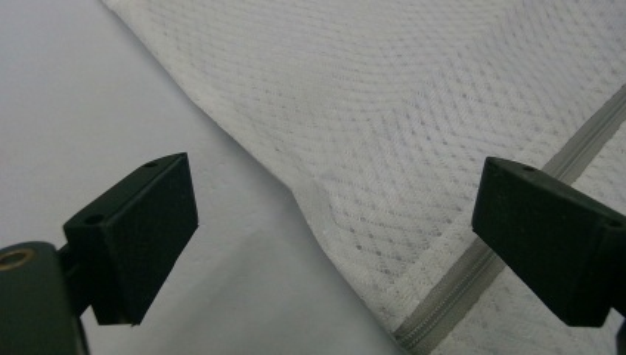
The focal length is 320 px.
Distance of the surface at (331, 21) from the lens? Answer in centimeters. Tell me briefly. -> The depth is 17.9cm.
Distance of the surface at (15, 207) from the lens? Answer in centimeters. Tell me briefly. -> The depth is 14.4cm.
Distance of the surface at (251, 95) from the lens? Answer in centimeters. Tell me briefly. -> The depth is 16.3cm.
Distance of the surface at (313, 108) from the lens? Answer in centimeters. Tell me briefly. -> The depth is 15.8cm.
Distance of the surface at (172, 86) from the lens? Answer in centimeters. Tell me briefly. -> The depth is 16.9cm.
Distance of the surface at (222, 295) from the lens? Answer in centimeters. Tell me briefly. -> The depth is 12.3cm.
